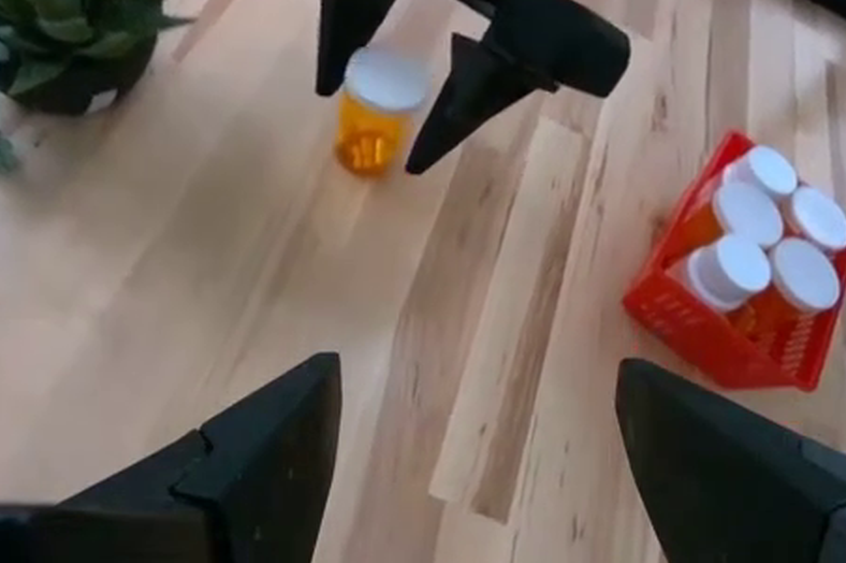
i need the depth for the plant at [36, 27]
Answer:
Estimated at 25.4 centimeters.
Which way should I jog the tool to line it up with the plant at [36, 27], left or right?
Answer:
Hmm, left.
how far up or down should you move the gripper, in its own frame, to line up on the plant at [36, 27]?
Answer:
I'd say 7.1 centimeters up.
